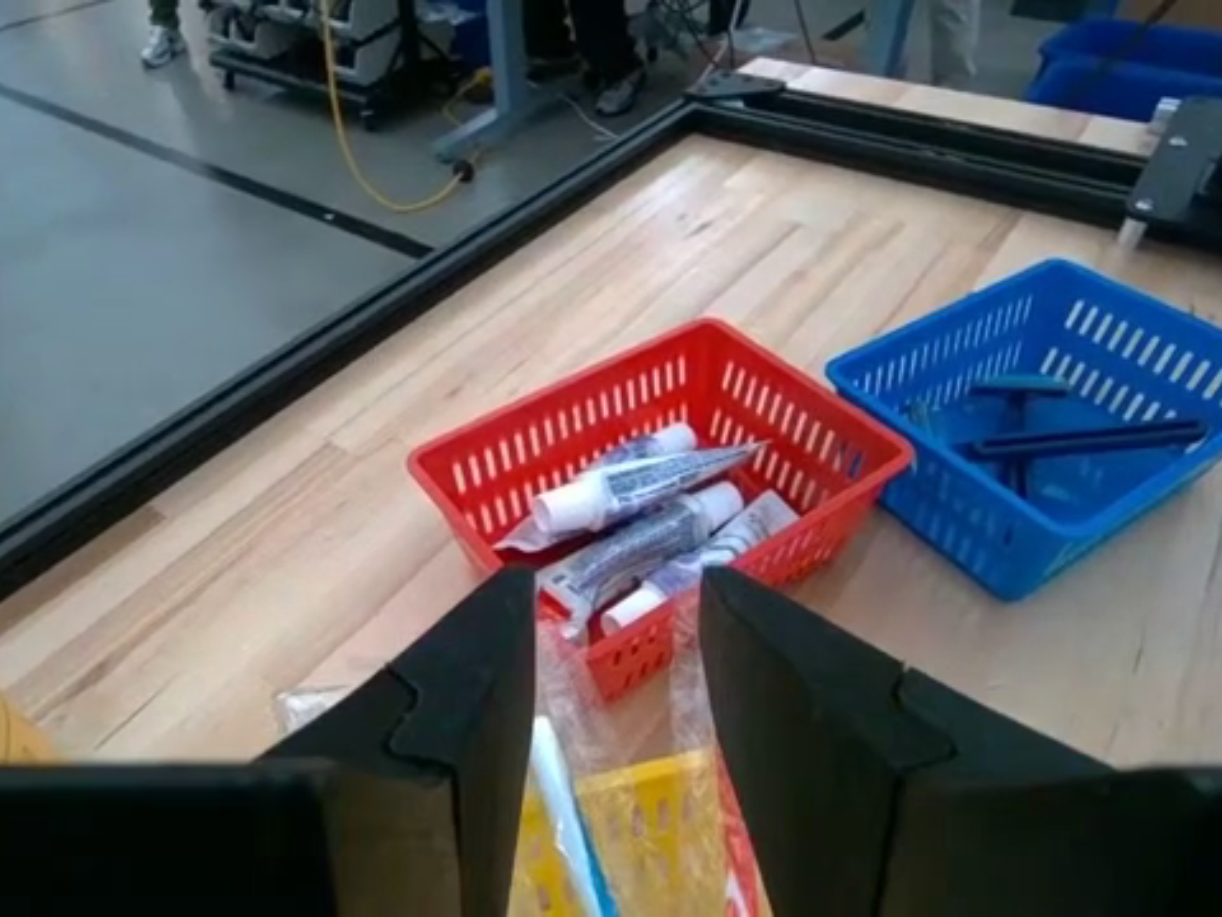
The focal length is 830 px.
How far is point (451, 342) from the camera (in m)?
0.45
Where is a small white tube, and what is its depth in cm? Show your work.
Position in the image: (622, 487)
Opposite edges: (535, 521), (738, 445)
Size in the image = sqrt((738 - 535)^2 + (521 - 445)^2) = 217 px
Actual size ≈ 8.9 cm
Distance from the camera = focal length * actual size / size in the image = 830 * 8.9 / 217 = 34.0 cm
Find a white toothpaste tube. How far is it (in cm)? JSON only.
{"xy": [632, 610], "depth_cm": 28.3}
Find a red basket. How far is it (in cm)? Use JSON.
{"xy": [701, 378], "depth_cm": 35.8}
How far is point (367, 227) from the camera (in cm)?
230.8
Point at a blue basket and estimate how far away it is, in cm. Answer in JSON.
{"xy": [1154, 368], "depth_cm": 34.9}
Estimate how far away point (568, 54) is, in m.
3.04
